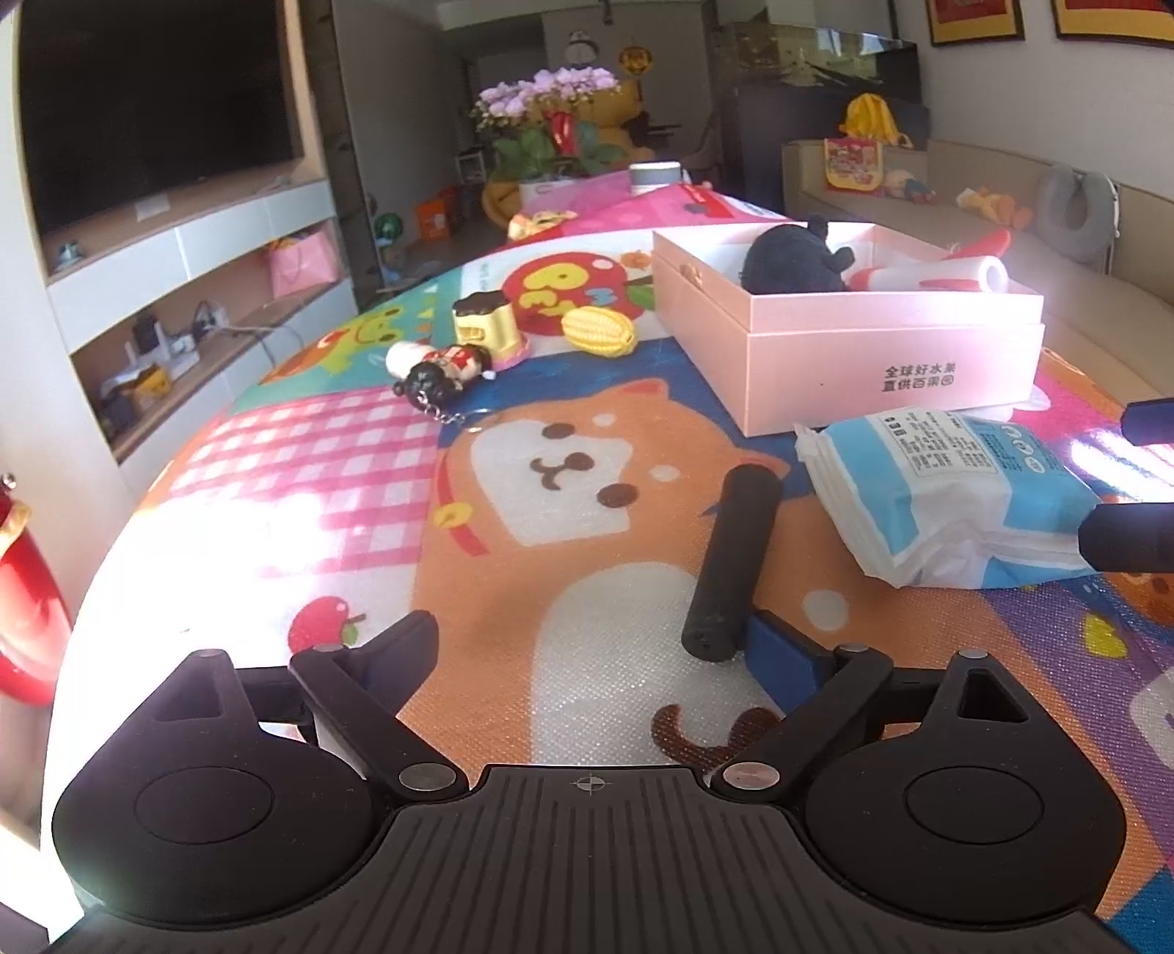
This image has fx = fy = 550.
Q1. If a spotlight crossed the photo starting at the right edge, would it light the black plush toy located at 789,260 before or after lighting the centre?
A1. Before

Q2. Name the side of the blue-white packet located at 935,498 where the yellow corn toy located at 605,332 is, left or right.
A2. Left

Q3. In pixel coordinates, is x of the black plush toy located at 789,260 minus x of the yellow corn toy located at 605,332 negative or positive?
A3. Positive

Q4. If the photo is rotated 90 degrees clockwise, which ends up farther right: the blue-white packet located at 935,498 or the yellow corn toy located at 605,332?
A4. The yellow corn toy

